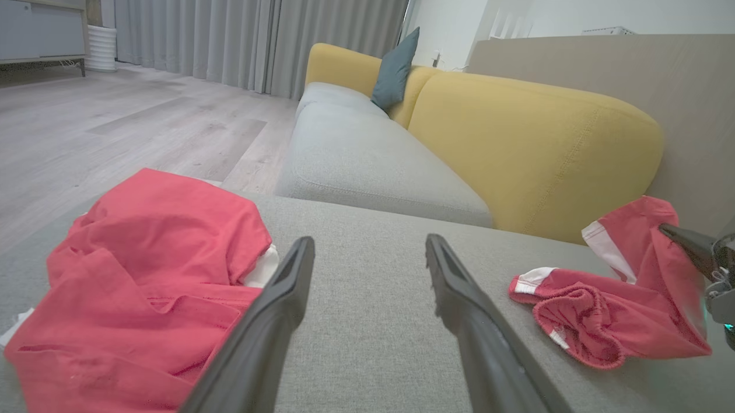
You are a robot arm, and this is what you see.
closest to cam between the surface at (273, 84) and the surface at (485, 42)?
Answer: the surface at (485, 42)
closest to cam between the surface at (237, 87) and the surface at (207, 272)?
Answer: the surface at (207, 272)
closest to cam between the surface at (199, 131) and the surface at (671, 76)?
Answer: the surface at (671, 76)
